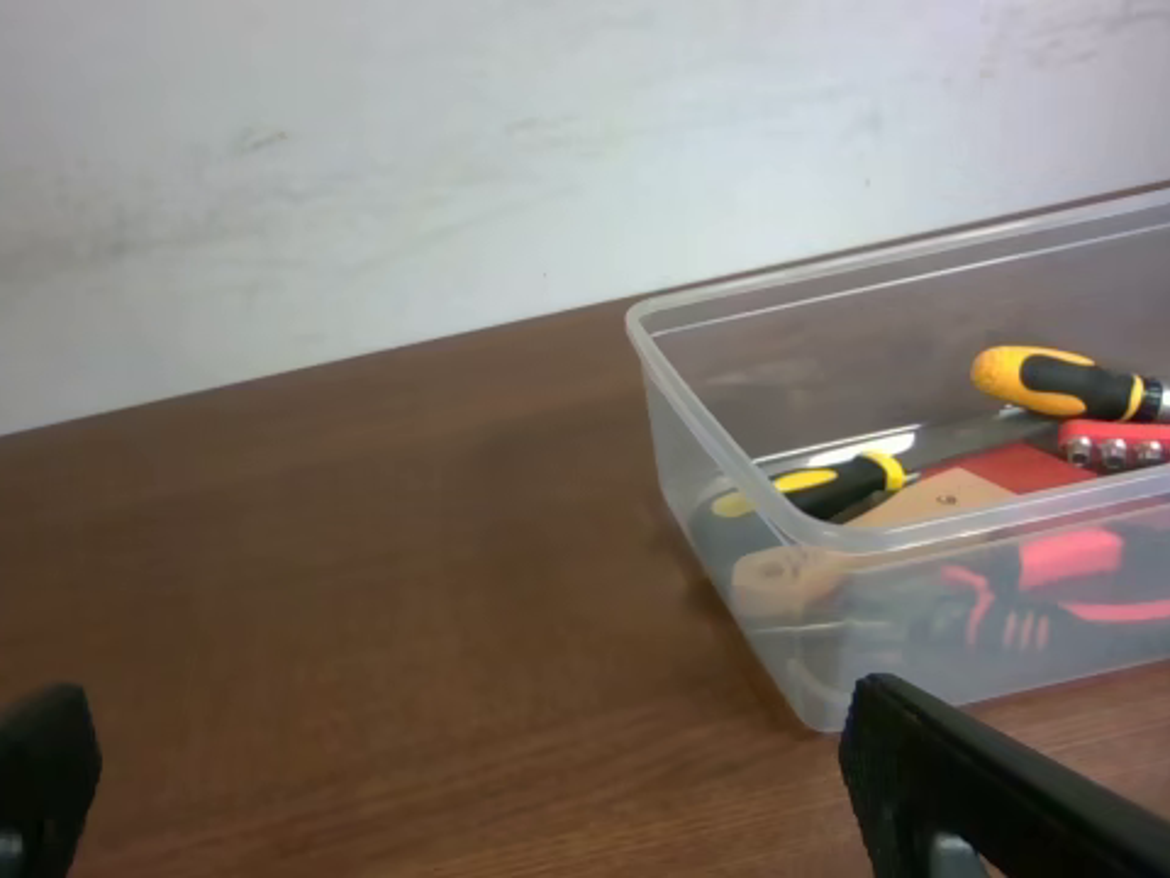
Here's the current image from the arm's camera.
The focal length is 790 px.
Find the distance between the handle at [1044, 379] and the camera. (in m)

Approx. 0.376 m

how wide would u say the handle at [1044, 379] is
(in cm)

Approx. 3.0 cm

